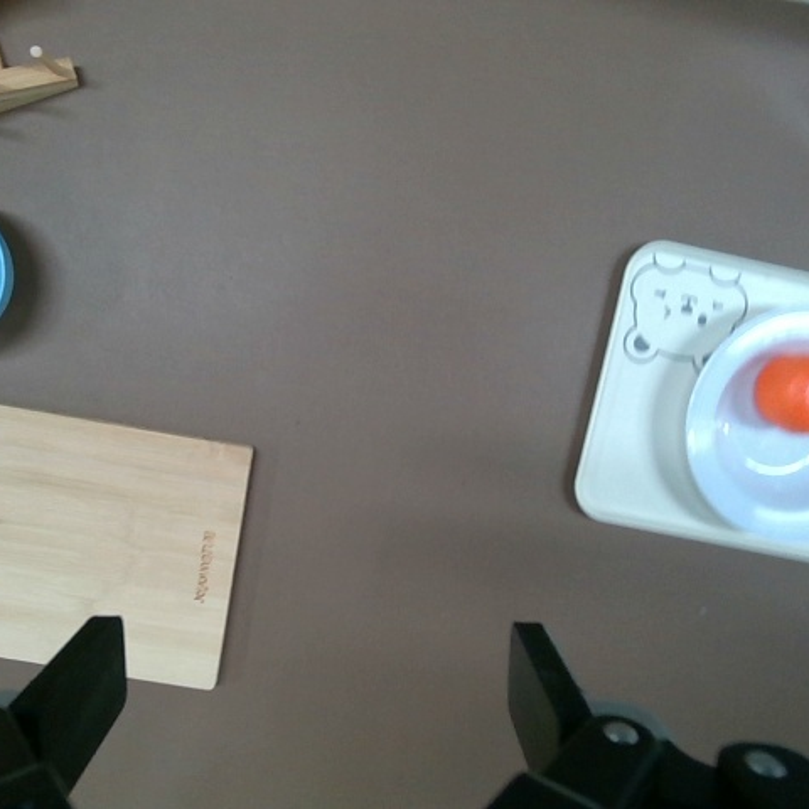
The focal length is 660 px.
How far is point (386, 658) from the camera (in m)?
0.637
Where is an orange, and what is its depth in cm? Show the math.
Location: (804, 391)
Endpoints: (803, 354), (803, 432)
Size in pixels = 432 - 354 = 78 px
Real size ≈ 7.0 cm
Distance = focal length * real size / size in pixels = 660 * 7.0 / 78 = 59.2 cm
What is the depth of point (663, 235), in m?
0.611
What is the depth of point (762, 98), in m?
0.602
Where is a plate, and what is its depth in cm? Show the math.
Location: (782, 484)
Endpoints: (789, 310), (789, 540)
Size in pixels = 540 - 310 = 230 px
Real size ≈ 22.2 cm
Distance = focal length * real size / size in pixels = 660 * 22.2 / 230 = 63.7 cm
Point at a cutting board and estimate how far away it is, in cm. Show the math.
Location: (86, 518)
Endpoints: (34, 661), (72, 418)
Size in pixels = sqrt((72 - 34)^2 + (661 - 418)^2) = 246 px
Real size ≈ 23.6 cm
Distance = focal length * real size / size in pixels = 660 * 23.6 / 246 = 63.3 cm
